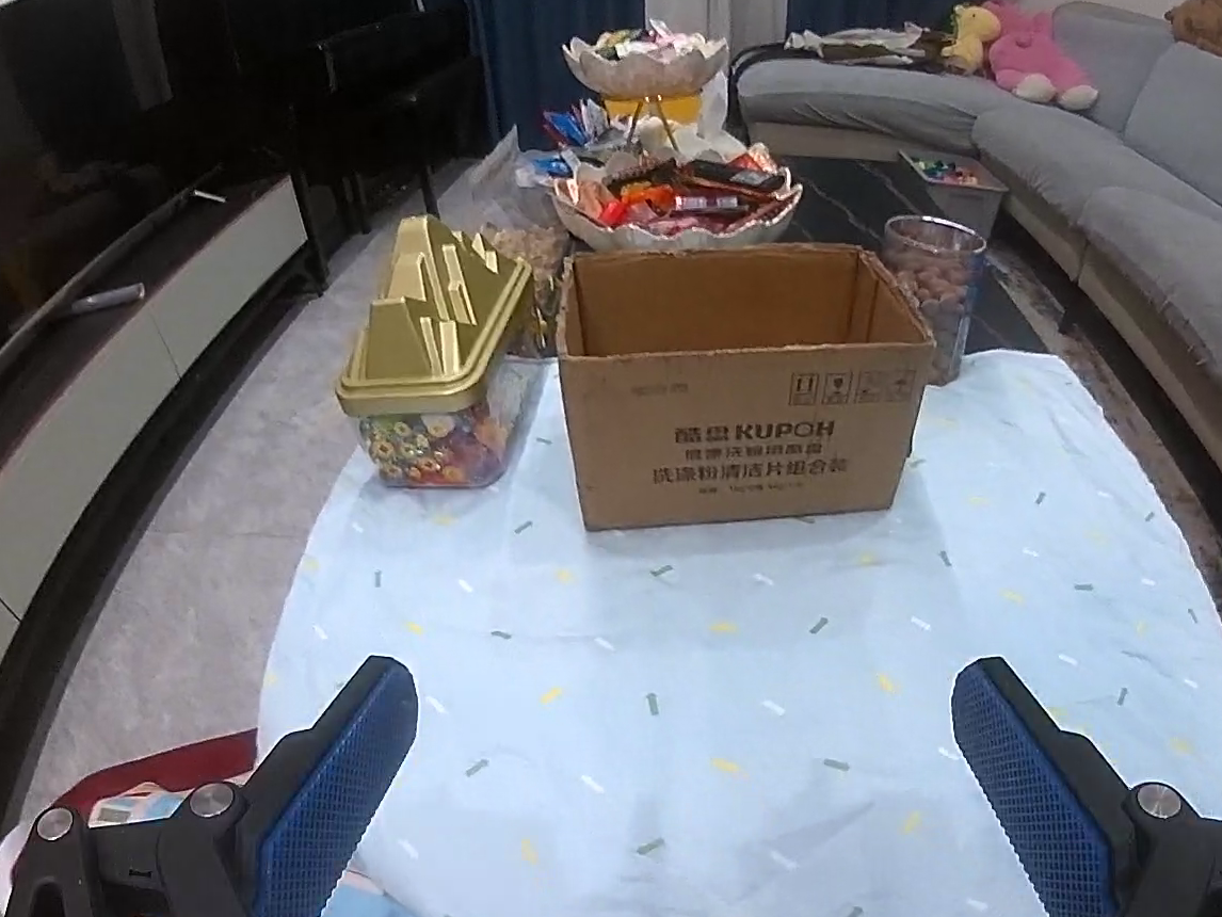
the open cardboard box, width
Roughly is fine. Something like 23 cm.
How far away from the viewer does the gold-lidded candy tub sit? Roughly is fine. 45 cm.
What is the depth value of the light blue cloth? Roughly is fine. Approximately 38 cm.
